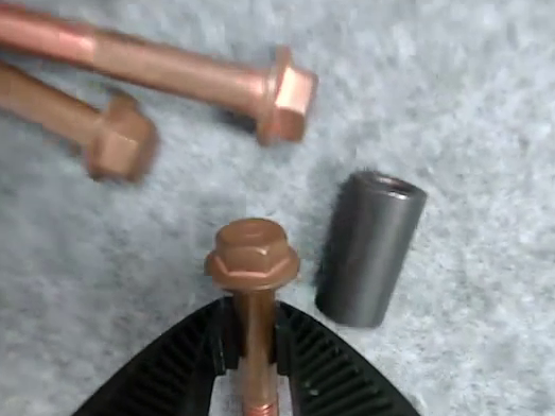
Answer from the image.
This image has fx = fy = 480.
### gripper aperture needed for the black sleeve at x=370, y=247? Report lengths in inches. Use a full sentence.
The real width of the black sleeve at x=370, y=247 is roughly 0.8 in.

### How big is the black sleeve at x=370, y=247 along its longest side? Report lengths in inches. Use a full sentence.
Measured end to end, the black sleeve at x=370, y=247 is approximately 1.5 in.

### Please estimate how far the copper bolt at x=253, y=269 lies from the black sleeve at x=370, y=247. Report lengths in inches. Use a full sentence.
As the crow flies, the copper bolt at x=253, y=269 to the black sleeve at x=370, y=247 is 1.1 in.

### What is the depth value of the copper bolt at x=253, y=269? Report lengths in inches. Use a full sentence.
The distance from the camera to the copper bolt at x=253, y=269 is 4.3 in.

